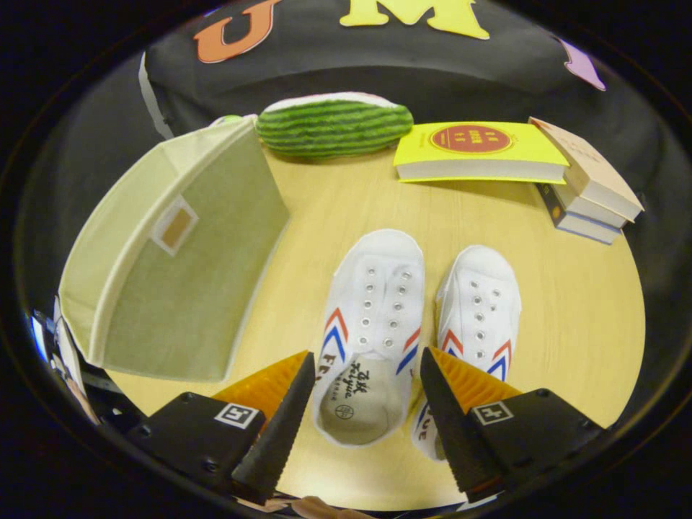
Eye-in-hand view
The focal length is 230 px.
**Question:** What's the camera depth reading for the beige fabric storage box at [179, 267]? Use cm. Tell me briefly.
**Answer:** Somewhere near 15.5 cm.

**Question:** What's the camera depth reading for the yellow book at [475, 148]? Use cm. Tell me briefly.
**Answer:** Somewhere near 27.0 cm.

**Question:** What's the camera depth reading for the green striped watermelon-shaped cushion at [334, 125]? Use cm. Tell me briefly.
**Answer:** Somewhere near 31.3 cm.

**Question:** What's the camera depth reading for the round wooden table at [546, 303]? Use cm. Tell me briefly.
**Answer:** Somewhere near 20.4 cm.

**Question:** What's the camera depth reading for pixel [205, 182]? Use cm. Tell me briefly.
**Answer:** Somewhere near 16.1 cm.

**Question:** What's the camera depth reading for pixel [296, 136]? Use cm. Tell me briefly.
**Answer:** Somewhere near 33.6 cm.

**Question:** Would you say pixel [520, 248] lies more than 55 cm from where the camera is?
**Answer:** No

